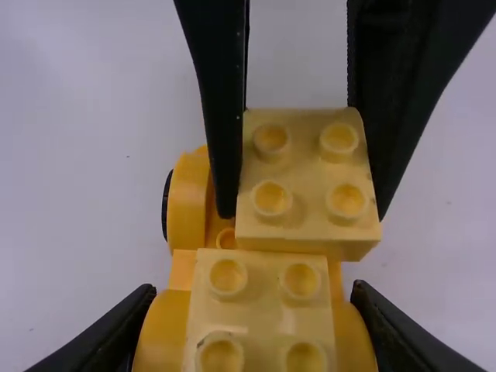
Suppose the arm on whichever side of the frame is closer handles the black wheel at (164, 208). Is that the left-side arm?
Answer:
Yes
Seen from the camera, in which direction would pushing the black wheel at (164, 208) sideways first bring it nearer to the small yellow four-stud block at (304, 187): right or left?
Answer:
Right
